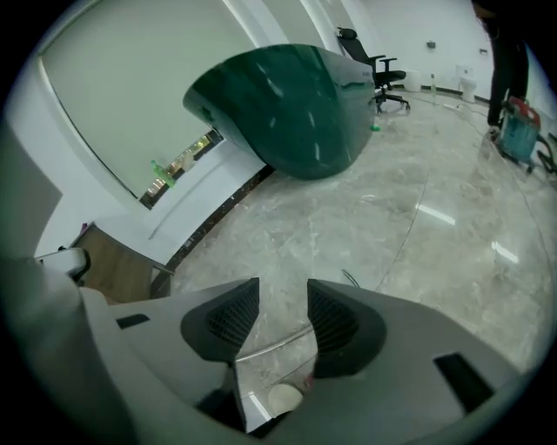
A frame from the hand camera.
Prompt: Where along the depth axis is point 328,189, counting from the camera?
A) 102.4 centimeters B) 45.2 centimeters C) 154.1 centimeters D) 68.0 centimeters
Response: D

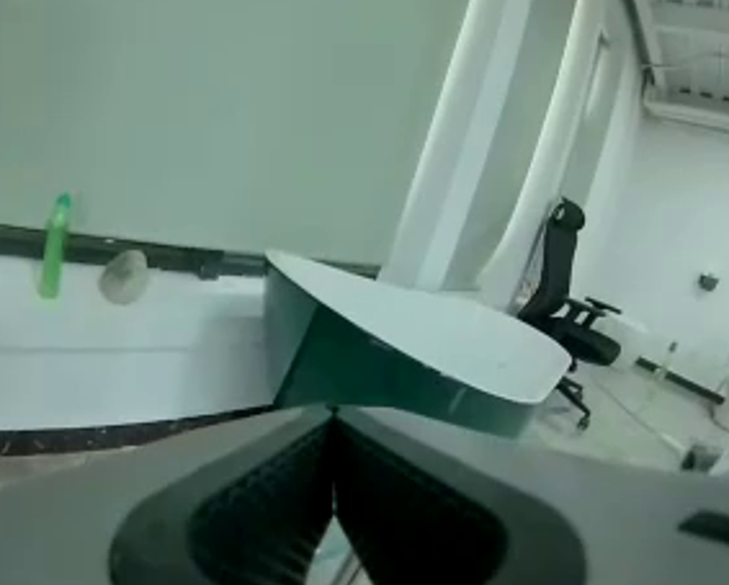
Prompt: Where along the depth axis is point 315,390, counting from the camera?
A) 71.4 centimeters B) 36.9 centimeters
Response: A

